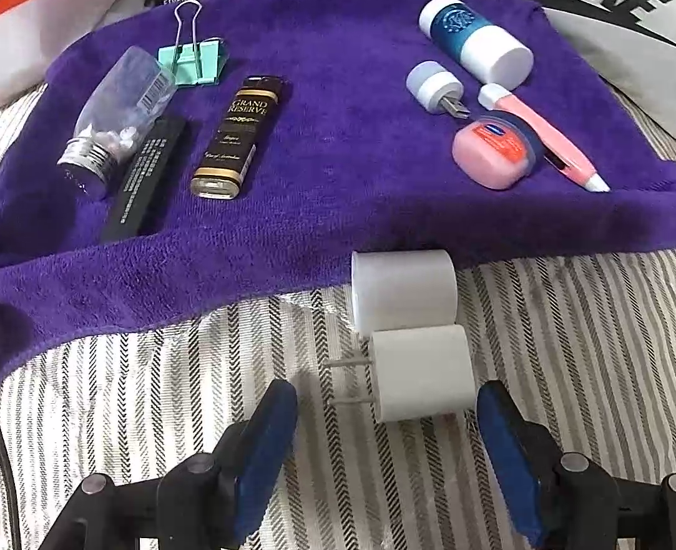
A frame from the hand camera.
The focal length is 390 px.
farther from camera (the spot at (248, 450) vs the spot at (321, 457)): spot at (321, 457)
distance from camera to the spot at (299, 491) (cm): 11.1
the spot at (479, 402) depth from viewpoint (cm): 10.4
